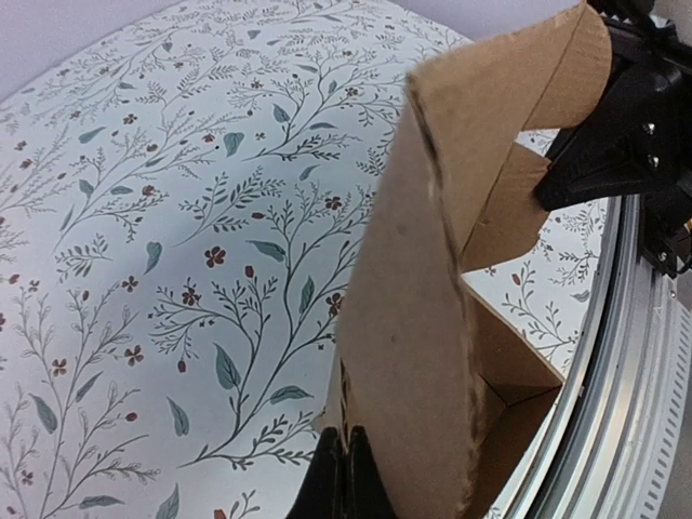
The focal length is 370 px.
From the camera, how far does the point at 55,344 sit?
20.7 cm

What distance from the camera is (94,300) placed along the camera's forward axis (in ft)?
0.75

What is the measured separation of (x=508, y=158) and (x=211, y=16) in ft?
1.71

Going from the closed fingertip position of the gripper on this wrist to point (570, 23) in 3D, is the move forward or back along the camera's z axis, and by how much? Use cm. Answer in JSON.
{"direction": "back", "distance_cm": 1.7}

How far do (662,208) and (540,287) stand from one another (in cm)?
28.0

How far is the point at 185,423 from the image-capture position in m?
0.20

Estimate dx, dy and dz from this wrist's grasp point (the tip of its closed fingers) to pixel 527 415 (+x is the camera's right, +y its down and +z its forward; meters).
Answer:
(0.111, 0.045, 0.097)

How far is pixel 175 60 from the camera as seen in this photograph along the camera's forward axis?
0.39m

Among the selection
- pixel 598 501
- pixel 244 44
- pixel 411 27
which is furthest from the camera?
pixel 411 27

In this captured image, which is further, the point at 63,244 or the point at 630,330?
the point at 630,330

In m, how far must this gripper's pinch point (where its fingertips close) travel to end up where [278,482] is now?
0.14

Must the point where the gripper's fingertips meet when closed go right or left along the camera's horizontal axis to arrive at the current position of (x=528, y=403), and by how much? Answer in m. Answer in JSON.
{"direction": "right", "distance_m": 0.114}

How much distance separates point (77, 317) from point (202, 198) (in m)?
0.14

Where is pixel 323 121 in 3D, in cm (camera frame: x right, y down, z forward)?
(-1.9, -13.2, 35.2)

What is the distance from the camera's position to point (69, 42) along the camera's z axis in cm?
36.9

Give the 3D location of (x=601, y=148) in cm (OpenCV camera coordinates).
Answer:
(11.0, -4.5, 12.5)

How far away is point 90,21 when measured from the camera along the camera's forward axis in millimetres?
376

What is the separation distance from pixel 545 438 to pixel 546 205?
0.611ft

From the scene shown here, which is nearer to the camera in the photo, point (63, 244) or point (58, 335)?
point (58, 335)

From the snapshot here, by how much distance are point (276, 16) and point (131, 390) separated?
20.43 inches

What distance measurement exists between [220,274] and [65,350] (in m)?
0.13

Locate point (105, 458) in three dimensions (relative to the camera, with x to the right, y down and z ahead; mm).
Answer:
(-153, 132, 178)

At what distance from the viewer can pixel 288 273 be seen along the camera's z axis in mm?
264

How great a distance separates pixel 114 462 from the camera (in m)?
0.18

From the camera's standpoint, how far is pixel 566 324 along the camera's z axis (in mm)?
274

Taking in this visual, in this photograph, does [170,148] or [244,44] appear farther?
[244,44]

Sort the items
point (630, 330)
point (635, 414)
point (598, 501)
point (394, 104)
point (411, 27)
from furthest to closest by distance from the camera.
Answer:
point (411, 27)
point (394, 104)
point (630, 330)
point (635, 414)
point (598, 501)
